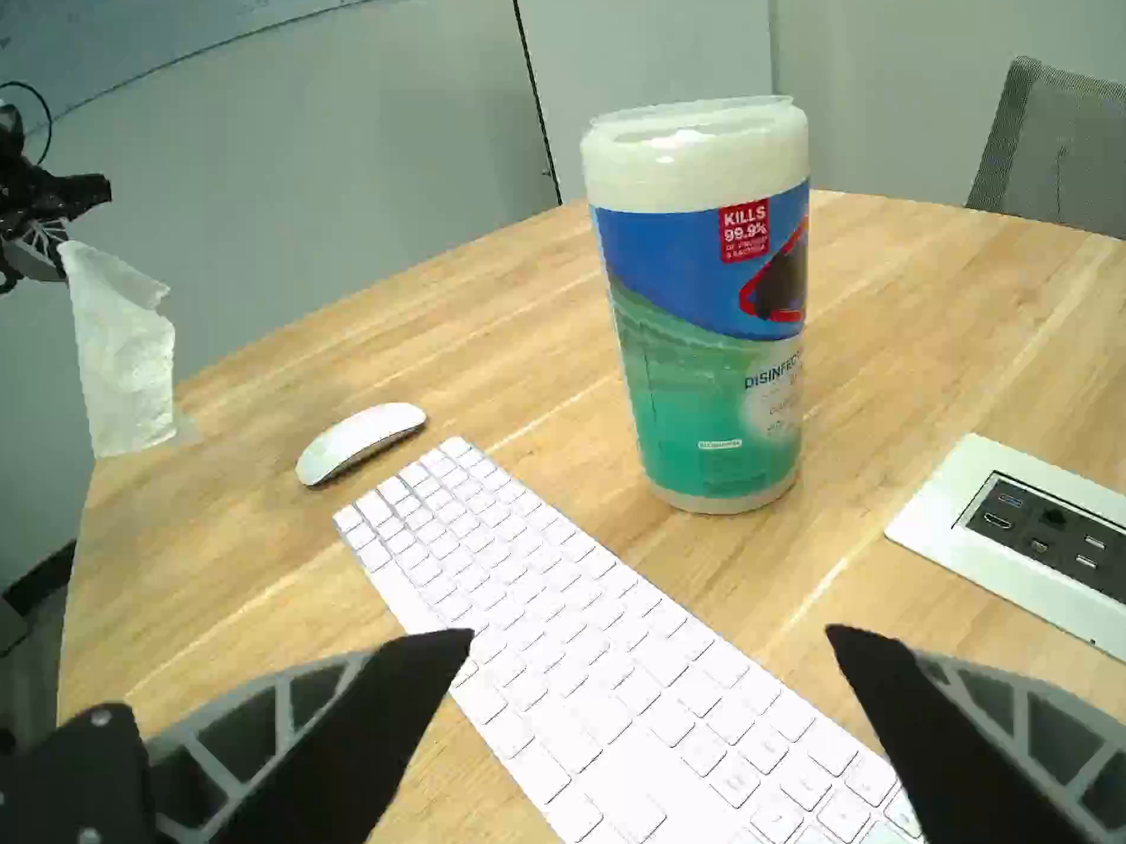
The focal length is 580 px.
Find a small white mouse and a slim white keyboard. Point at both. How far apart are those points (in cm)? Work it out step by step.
Small white mouse: at (362, 435), depth ≈ 46.0 cm
Slim white keyboard: at (753, 840), depth ≈ 21.5 cm
Gap across the image ≈ 32.9 cm
Depth gap = 46.0 - 21.5 = 24.5 cm
Distance = √(gap across the image² + depth gap²) = √(32.9² + 24.5²) = 41.0 cm
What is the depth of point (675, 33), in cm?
193.1
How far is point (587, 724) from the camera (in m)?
0.263
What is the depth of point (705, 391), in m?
0.294
